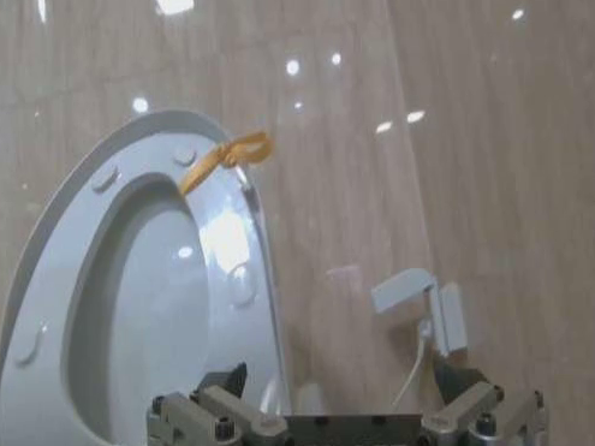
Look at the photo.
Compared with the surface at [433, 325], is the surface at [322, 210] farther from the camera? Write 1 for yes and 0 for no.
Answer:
1
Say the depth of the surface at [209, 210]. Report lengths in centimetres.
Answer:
about 58.2 centimetres
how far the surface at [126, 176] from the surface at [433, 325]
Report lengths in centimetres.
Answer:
about 56.9 centimetres
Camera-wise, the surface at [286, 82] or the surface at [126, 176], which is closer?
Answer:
the surface at [126, 176]
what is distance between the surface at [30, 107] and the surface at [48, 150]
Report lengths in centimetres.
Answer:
about 10.1 centimetres
